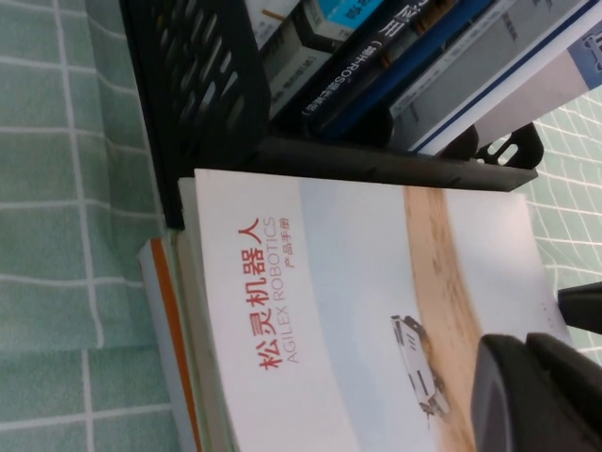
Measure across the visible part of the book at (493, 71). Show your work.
Real size ≈ 3.0 cm
Opposite edges: (471, 46), (510, 92)
Size in the image = √((510 − 471)² + (92 − 46)²) = 60 px
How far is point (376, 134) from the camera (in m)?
0.308
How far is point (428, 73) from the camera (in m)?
0.298
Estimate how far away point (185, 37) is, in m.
0.312
